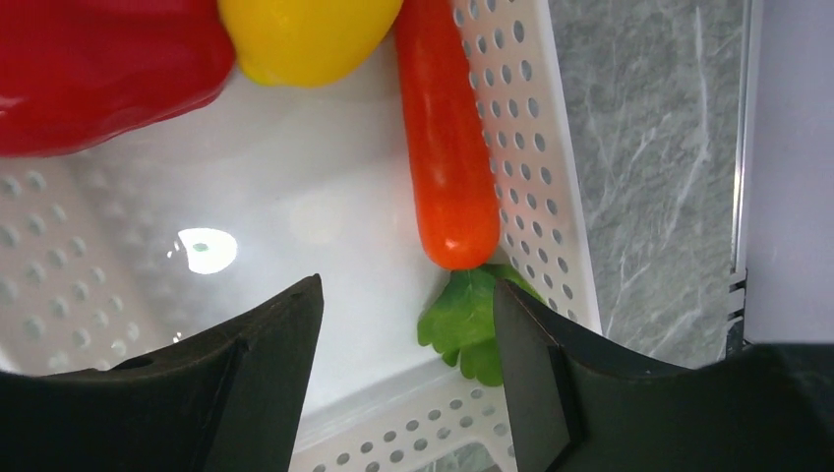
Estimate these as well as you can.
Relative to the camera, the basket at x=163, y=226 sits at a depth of 20.5 centimetres.
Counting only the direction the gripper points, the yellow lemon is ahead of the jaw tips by 7.3 centimetres.
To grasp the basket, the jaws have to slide left.
